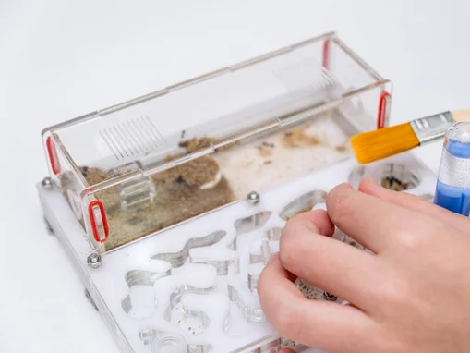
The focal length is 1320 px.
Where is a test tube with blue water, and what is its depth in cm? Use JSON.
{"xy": [459, 167], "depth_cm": 66.1}
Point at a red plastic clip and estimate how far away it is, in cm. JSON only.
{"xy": [94, 220], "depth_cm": 70.6}
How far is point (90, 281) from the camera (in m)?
0.697
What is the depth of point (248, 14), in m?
0.890
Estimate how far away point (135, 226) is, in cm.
73.1
